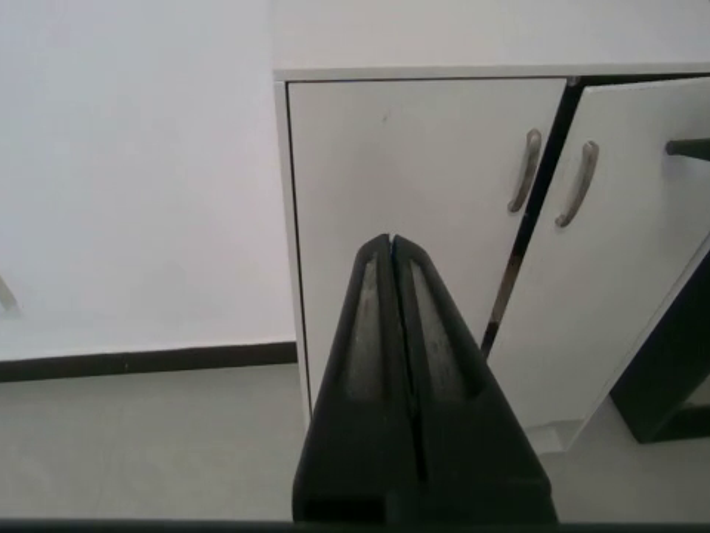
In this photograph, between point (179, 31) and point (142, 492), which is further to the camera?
point (142, 492)

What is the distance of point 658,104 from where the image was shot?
40.6 cm

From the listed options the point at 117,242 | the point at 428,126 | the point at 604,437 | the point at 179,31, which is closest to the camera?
the point at 428,126

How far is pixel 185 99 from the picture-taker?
606 millimetres

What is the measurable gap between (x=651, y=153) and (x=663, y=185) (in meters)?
0.05

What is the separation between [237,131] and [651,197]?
485 mm

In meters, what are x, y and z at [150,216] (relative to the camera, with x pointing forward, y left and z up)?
(0.715, 0.301, 0.073)

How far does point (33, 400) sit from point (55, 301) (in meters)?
0.23

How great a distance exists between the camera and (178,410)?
895 millimetres

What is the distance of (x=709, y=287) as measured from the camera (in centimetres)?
69.6

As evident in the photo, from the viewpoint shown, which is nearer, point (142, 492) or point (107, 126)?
point (107, 126)

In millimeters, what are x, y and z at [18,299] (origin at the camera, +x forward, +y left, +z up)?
(796, 554, -55)

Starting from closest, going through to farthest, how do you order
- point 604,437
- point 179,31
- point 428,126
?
point 428,126, point 179,31, point 604,437

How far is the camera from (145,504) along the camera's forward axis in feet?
2.57

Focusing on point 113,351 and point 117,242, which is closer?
point 117,242

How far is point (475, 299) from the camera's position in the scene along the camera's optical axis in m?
0.55

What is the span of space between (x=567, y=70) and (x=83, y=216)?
650mm

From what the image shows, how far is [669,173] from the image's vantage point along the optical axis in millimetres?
458

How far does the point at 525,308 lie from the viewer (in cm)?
57.0

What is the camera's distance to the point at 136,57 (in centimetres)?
56.7

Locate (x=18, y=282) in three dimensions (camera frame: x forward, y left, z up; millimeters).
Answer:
(772, 537, -25)

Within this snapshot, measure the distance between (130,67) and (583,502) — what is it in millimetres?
936

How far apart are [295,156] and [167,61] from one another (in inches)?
11.77
